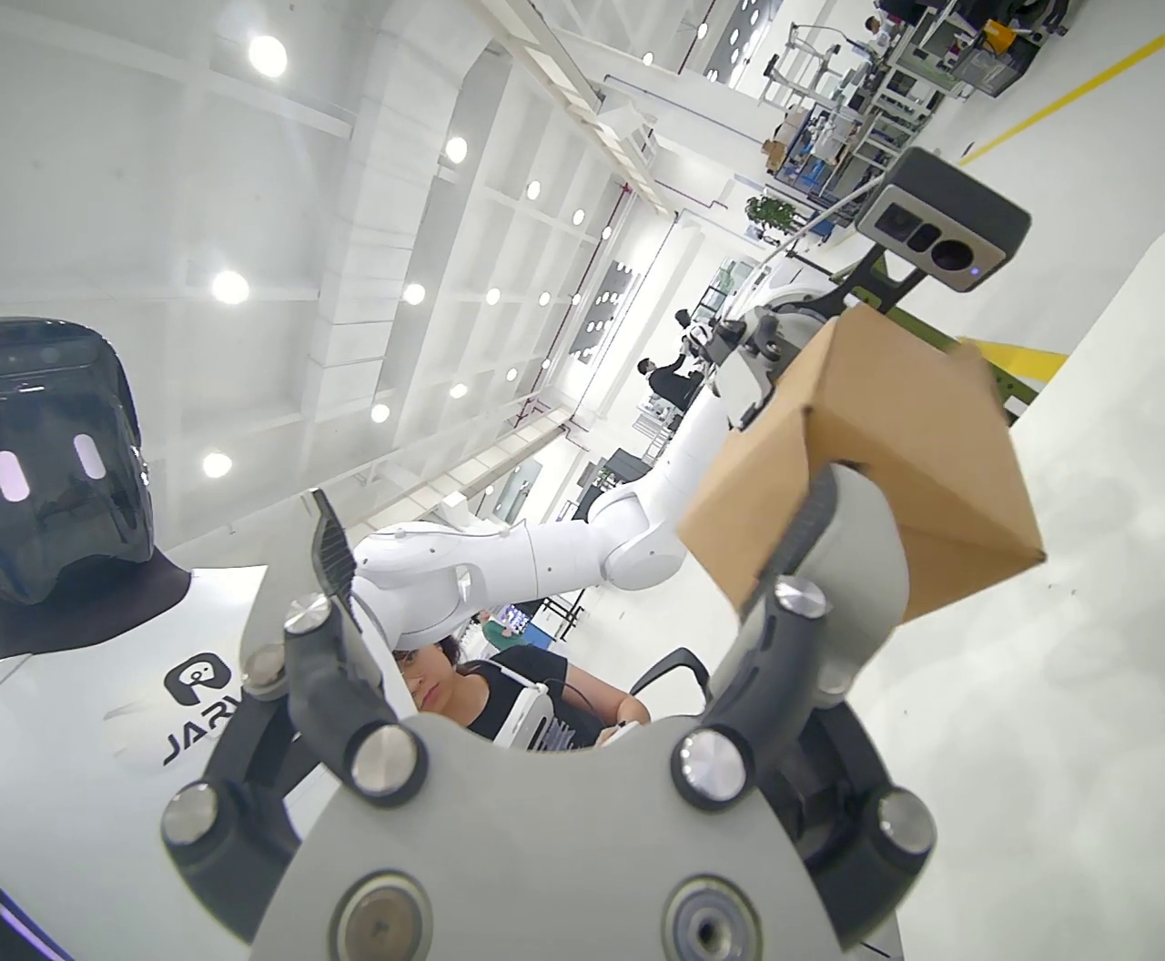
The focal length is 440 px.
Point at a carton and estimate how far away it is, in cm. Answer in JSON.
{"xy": [867, 395], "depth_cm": 14.0}
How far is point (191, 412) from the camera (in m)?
3.38
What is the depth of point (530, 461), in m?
6.21
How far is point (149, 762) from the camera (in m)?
0.21
